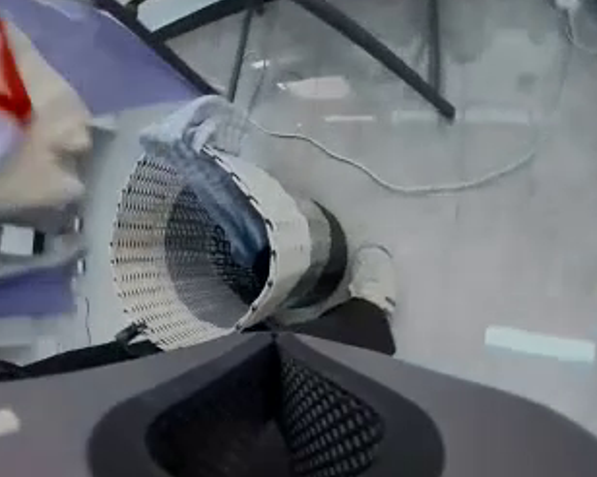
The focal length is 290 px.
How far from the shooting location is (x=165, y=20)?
3.279 feet

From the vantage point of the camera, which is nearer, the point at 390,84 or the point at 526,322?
the point at 526,322

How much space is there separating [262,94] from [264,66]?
0.103 metres

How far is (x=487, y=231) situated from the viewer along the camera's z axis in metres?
0.578

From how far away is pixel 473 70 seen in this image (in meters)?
0.571

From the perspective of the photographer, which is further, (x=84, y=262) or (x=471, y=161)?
(x=84, y=262)

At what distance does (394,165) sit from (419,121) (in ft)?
0.409

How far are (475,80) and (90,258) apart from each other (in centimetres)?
189.9

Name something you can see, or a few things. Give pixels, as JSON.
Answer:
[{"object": "laundry basket", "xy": [210, 239]}]

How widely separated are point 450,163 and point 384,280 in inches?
11.97

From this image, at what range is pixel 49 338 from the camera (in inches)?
71.12

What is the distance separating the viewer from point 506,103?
54.2 centimetres

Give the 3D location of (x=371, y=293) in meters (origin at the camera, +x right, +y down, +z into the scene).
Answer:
(0.165, 0.127, 0.667)

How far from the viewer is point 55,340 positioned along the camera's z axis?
1.742 meters

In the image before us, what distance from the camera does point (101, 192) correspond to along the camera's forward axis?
1.413m

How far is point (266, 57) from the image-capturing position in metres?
0.876

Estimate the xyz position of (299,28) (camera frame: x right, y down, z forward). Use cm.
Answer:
(1.1, -68.0, 81.0)

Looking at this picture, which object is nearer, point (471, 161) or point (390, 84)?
point (471, 161)
